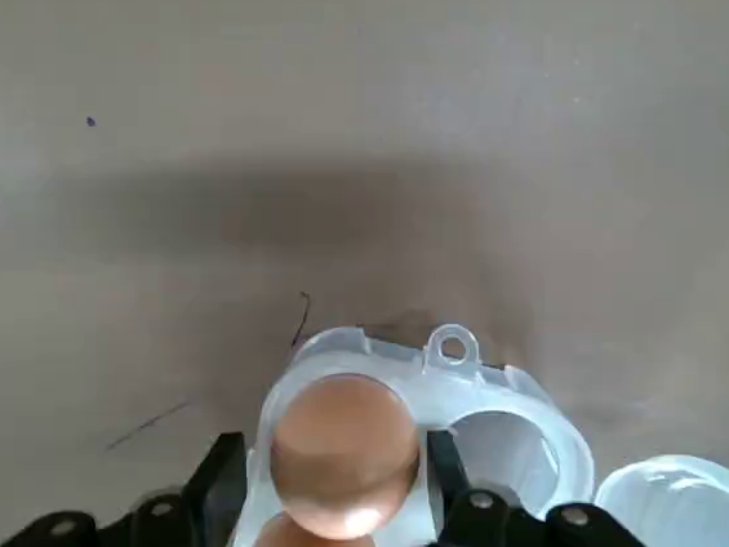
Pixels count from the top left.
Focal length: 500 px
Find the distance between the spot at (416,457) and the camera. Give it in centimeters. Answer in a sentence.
Its depth is about 14.3 centimeters.

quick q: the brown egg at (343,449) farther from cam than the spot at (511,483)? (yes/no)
No

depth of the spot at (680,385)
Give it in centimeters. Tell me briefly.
Approximately 17.3 centimeters.

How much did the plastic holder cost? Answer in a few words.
Can't tell from the photo.

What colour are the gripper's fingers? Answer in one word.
Black

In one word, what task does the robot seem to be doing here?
Packing

